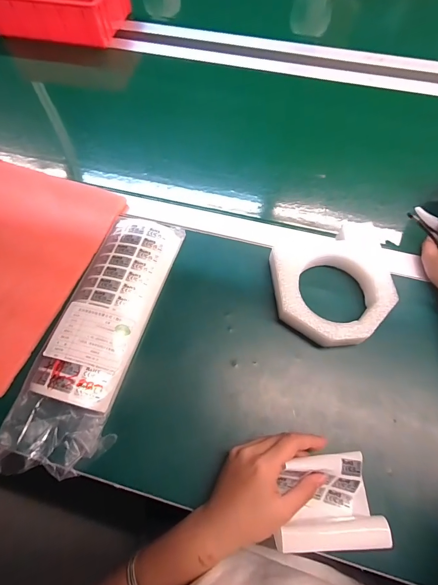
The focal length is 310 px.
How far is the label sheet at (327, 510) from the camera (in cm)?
31.4
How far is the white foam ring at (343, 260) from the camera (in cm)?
41.5
